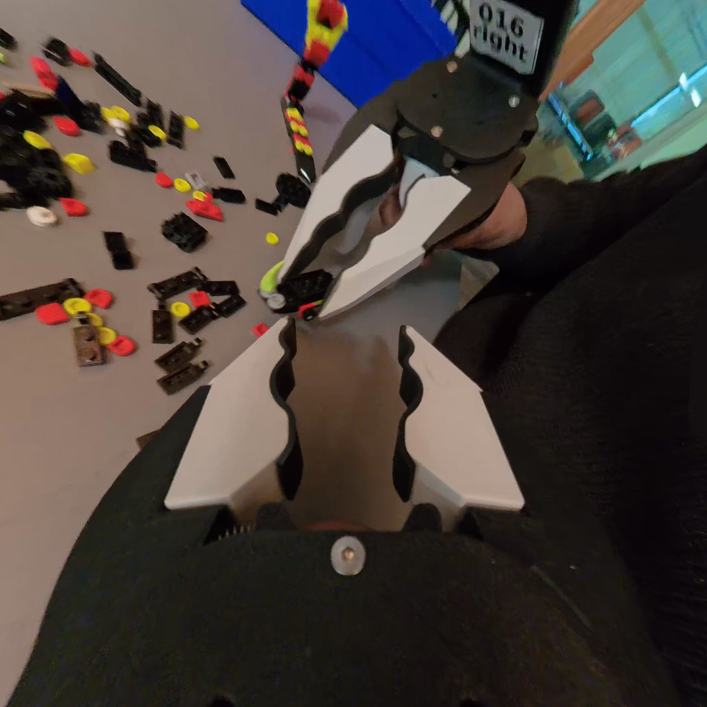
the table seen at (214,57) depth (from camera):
0.252 metres.
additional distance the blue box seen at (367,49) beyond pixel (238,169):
0.119 metres.
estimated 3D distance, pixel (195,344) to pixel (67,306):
0.049 metres.
